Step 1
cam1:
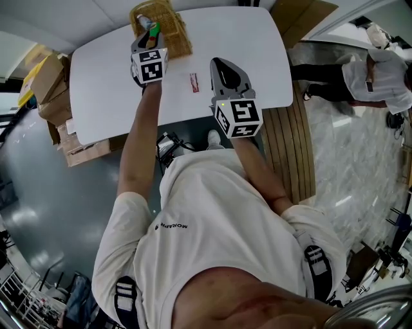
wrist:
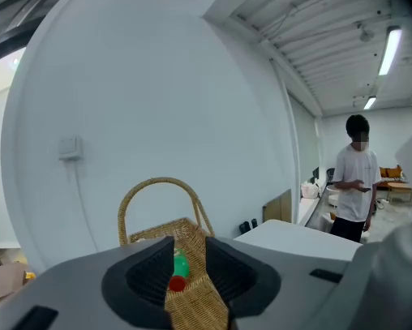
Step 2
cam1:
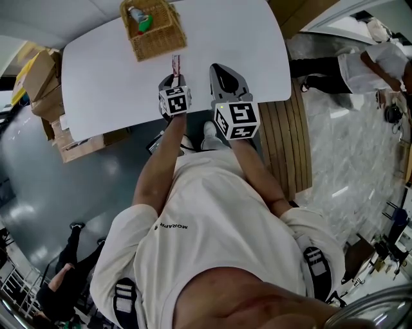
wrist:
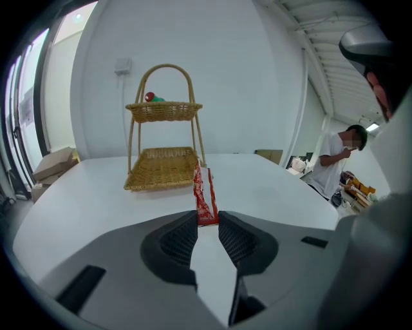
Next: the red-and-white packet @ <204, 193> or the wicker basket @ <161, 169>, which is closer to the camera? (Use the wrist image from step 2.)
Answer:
red-and-white packet
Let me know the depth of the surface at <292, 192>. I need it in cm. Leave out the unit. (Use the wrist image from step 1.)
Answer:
129.0
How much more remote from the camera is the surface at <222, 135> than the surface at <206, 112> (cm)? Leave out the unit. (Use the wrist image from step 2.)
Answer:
11.8
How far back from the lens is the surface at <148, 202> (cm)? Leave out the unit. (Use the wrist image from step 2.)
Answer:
21.7
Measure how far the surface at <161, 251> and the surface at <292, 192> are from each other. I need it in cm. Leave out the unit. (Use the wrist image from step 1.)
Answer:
163.3
